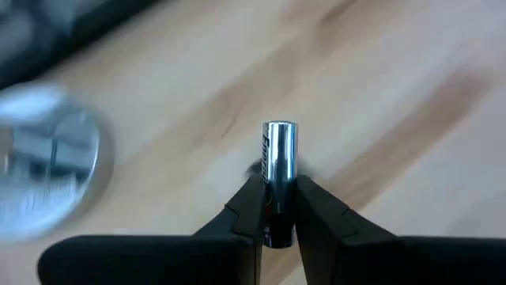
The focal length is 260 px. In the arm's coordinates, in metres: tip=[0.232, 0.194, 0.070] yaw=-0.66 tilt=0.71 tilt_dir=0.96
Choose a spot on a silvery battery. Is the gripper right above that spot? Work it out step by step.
Silvery battery: at (278, 154)
Where the gripper would land: (279, 189)
Offset right in the picture ≈ 0.000 m
Offset up in the picture ≈ 0.010 m
Picture right, in the arm's axes = (cos(yaw), sin(yaw)) = (cos(-0.66), sin(-0.66)) = (0.790, -0.613)
Picture up, in the arm's axes = (-sin(yaw), cos(yaw)) = (0.613, 0.790)
Move = offset right × picture right + offset up × picture up = 0.000 × (0.790, -0.613) + 0.010 × (0.613, 0.790) = (0.006, 0.008) m
New position = tip + move = (0.232, 0.194) + (0.006, 0.008) = (0.238, 0.202) m
Length of the move = √(0.006² + 0.008²) = 0.010 m
Lined up (within 0.02 m)? 0.010 < 0.02, so yes
